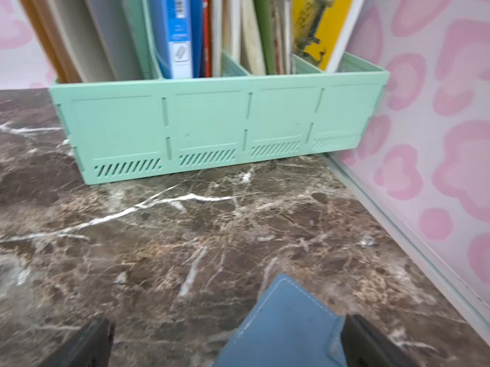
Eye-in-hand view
The blue case near (284, 350) - right of the hand or not? (yes/no)
Answer:
yes
Could you estimate how far the blue case near (284, 350) is from the camera?
Answer:
roughly 126 mm
How far above or below the gripper's pointing line is the blue case near (284, 350) in the wrist camera image?
Answer:
down: 36 mm
